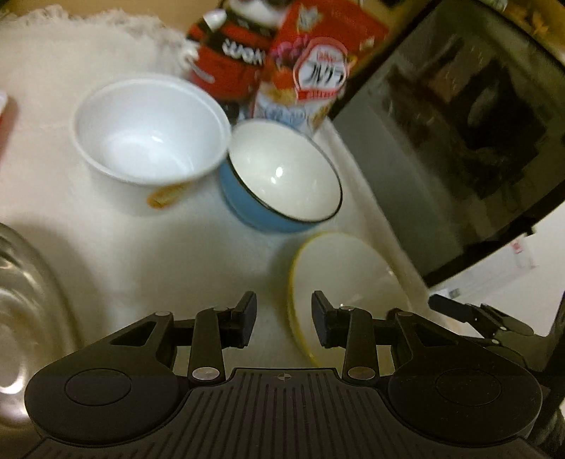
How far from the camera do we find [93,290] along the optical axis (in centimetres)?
17.1

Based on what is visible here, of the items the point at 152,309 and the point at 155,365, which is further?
the point at 152,309

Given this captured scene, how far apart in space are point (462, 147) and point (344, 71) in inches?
8.53

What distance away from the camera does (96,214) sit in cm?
20.0

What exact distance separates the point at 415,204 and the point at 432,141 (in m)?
0.10

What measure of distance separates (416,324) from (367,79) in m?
0.46

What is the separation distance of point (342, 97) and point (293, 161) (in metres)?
0.23

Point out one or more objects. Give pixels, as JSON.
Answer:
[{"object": "glass lid", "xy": [25, 300]}]

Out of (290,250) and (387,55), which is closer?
(290,250)

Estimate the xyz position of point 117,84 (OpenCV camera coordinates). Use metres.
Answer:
(-0.161, -0.147, 0.187)

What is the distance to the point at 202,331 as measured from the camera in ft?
0.27

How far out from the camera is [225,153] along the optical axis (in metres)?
0.21

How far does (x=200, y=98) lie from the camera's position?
0.787 feet

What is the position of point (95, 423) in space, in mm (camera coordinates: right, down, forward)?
(-41, 40, 35)

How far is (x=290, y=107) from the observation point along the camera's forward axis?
0.33 metres

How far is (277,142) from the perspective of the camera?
0.31 metres

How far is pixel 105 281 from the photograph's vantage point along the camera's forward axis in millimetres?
181

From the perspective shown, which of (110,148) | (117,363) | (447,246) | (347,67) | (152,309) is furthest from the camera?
(347,67)
